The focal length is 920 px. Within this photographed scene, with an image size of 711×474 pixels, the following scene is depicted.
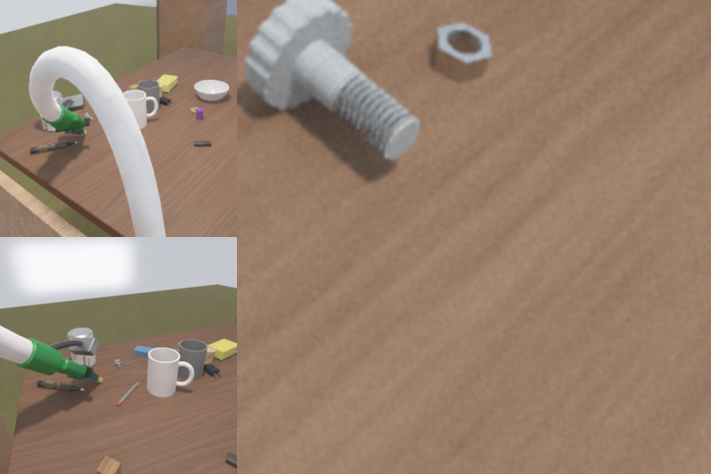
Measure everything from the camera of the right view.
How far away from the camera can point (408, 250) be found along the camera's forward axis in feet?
0.47

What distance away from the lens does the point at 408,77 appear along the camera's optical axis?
17.0 cm

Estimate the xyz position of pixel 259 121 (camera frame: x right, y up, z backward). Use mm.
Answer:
(-36, 19, -153)

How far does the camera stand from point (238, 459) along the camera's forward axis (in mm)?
114

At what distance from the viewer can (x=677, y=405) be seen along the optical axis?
141 mm

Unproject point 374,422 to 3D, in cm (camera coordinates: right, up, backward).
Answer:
(-1.3, -2.5, -12.4)

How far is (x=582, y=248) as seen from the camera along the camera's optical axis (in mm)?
155

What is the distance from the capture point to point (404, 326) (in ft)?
0.44

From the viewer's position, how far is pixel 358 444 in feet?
0.40

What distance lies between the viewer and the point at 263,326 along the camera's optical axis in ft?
0.42

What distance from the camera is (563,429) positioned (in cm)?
13.2

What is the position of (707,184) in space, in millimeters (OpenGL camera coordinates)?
(41, 9, -174)
